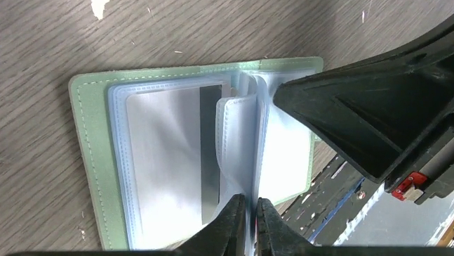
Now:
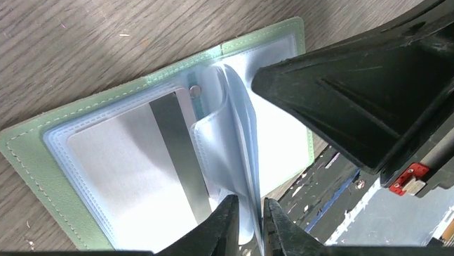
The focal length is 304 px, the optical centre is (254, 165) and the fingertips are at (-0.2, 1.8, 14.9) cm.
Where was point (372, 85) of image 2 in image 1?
[379, 105]
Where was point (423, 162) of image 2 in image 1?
[421, 172]
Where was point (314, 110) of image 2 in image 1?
[327, 124]
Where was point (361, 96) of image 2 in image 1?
[370, 113]
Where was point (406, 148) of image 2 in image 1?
[407, 160]
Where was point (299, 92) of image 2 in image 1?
[315, 107]
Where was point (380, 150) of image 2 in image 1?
[384, 162]
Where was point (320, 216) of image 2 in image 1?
[324, 224]
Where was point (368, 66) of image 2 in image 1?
[376, 88]
